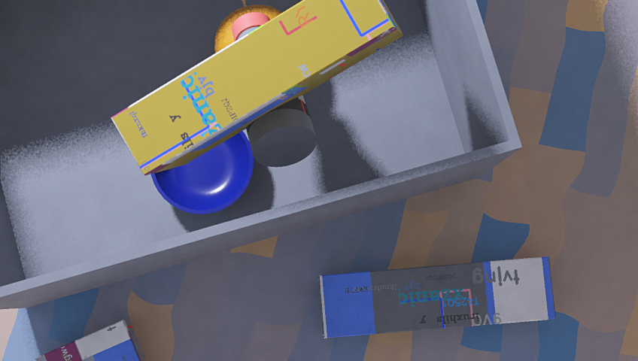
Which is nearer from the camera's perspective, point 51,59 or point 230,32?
point 230,32

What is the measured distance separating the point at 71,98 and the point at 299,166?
0.640ft

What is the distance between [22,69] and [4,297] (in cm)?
24.5

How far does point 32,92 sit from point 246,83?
0.941 feet

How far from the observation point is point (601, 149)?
0.81 m

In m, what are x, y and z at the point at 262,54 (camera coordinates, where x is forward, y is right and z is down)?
(0.595, -0.034, -0.075)

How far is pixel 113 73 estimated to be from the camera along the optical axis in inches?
32.03

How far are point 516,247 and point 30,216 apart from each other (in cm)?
39.3

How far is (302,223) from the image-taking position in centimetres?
75.1

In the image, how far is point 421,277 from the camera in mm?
761

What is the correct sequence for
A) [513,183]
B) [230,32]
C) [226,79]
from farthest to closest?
[513,183] > [230,32] > [226,79]

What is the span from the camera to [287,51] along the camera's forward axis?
59.2 centimetres

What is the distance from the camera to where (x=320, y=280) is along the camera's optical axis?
0.76m

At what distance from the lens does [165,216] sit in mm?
801

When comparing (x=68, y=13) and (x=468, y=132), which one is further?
(x=68, y=13)

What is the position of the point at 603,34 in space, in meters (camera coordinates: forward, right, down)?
(0.821, 0.235, -0.121)

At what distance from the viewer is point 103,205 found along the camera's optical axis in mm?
802
